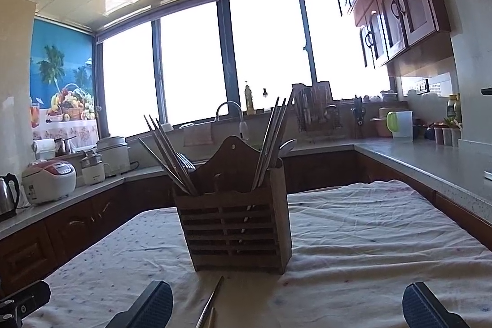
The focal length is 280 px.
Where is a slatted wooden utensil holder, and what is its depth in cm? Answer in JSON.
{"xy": [234, 227], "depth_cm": 35.9}
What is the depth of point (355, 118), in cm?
175.9
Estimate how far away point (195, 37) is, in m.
1.992
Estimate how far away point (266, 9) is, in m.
1.908
